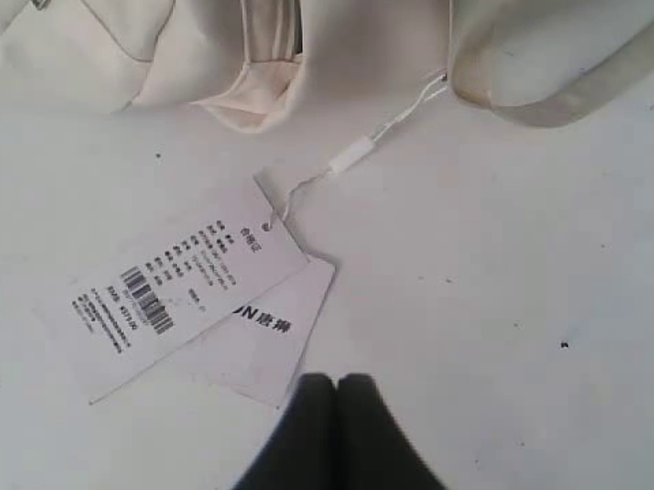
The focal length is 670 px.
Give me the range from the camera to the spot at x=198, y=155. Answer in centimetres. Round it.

30

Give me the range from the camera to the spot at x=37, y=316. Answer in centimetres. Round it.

28

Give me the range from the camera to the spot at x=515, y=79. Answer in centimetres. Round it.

33

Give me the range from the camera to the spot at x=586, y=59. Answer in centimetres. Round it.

33

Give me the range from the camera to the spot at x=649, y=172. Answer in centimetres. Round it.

32

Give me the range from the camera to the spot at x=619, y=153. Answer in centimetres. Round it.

33

